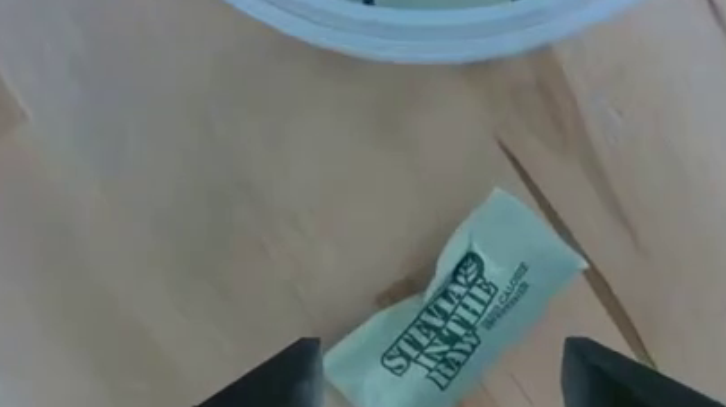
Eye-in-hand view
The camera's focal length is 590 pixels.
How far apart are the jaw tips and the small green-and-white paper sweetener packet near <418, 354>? Measured from the fingertips, the small green-and-white paper sweetener packet near <418, 354> is 2.5cm away.
